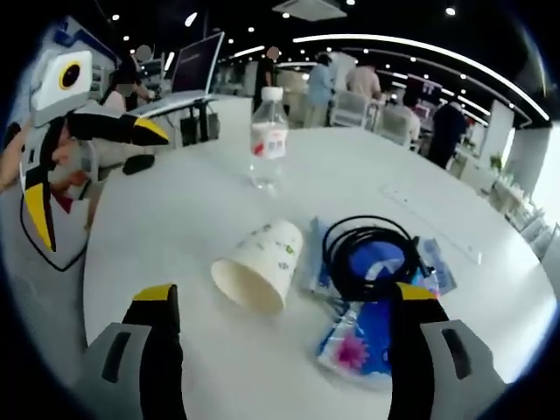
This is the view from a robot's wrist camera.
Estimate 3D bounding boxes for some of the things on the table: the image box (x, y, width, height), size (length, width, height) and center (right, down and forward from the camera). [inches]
1. white paper cup: [212, 220, 91, 94]; [3.1, 2.6, 2.5]; [-0.7, 2.0, 6.7] in

